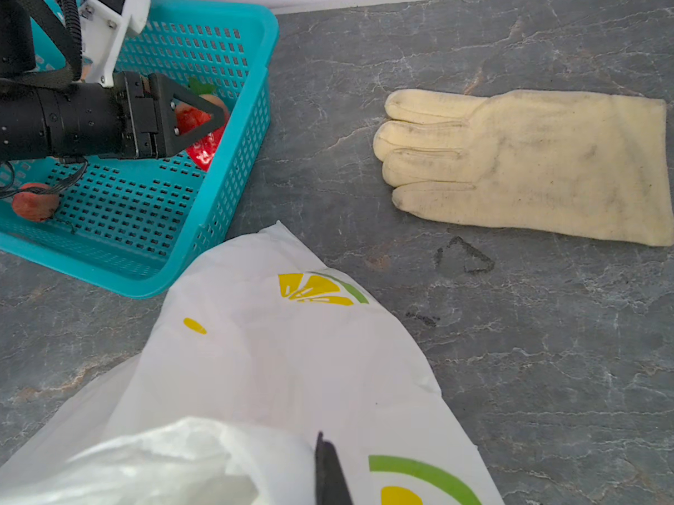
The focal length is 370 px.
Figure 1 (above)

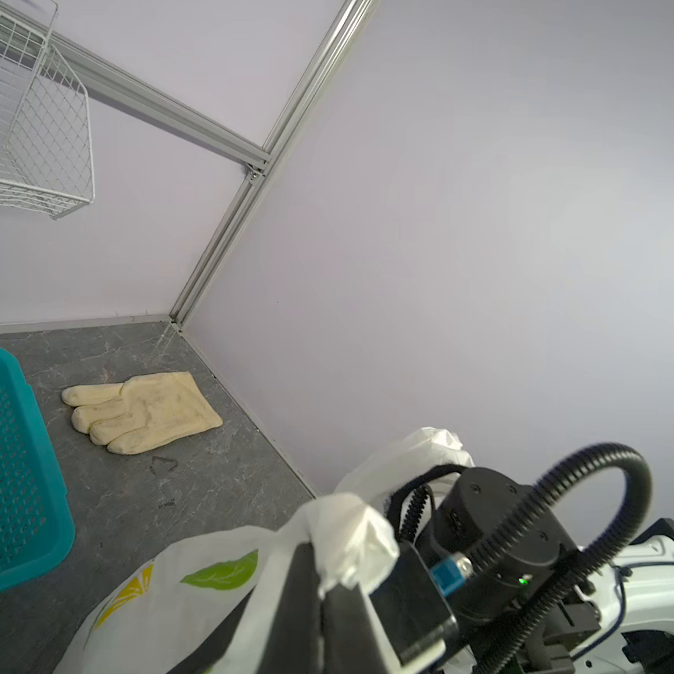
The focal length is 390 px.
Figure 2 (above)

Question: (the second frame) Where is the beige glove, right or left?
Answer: left

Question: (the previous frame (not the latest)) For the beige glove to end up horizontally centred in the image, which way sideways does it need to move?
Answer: left

